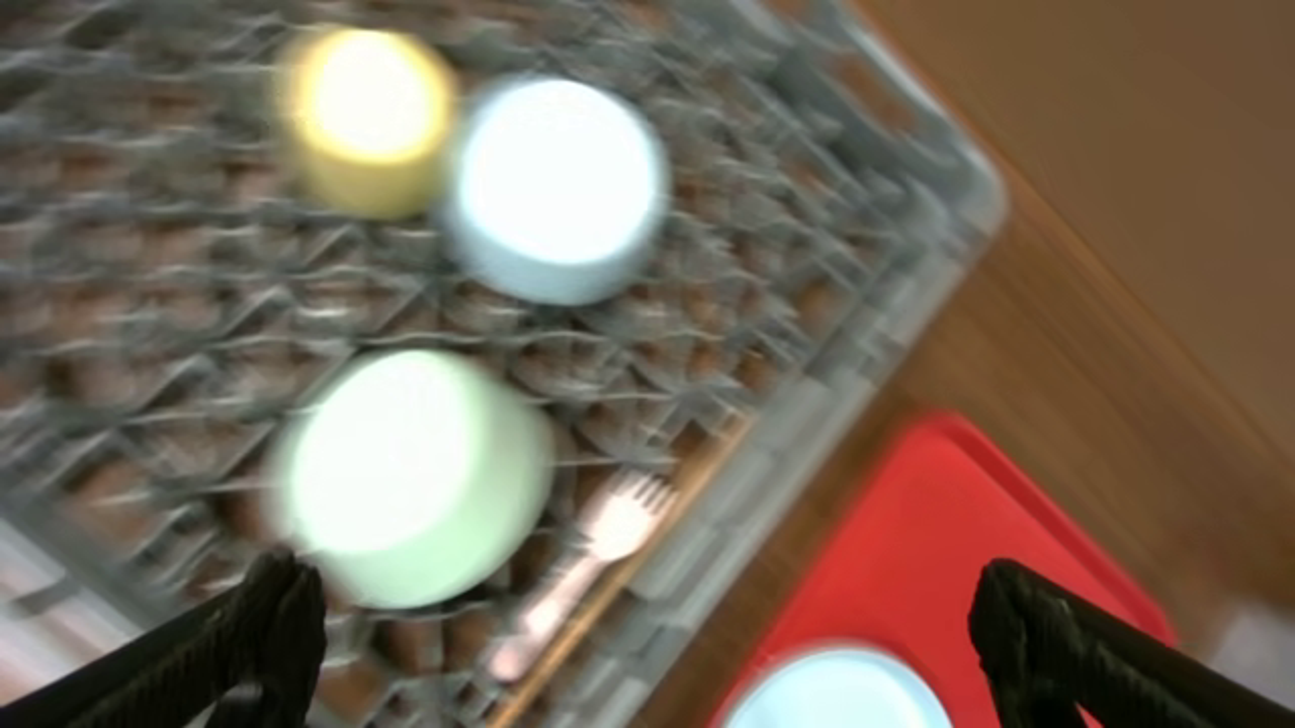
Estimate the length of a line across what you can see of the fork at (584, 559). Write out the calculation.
Actual size ≈ 14.3 cm
Edges: (488, 669), (656, 478)
Apparent size = √((656 − 488)² + (669 − 478)²) = 254 px
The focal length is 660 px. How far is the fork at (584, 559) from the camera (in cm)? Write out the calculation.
Distance from the camera = focal length × actual size ÷ apparent size = 660 × 14.3 ÷ 254 = 37.2 cm
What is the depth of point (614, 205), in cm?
33.0
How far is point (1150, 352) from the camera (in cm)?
54.3
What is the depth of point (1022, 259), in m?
0.520
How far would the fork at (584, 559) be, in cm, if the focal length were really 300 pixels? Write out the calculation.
Distance from the camera = focal length × actual size ÷ apparent size = 300 × 14.3 ÷ 254 = 16.9 cm
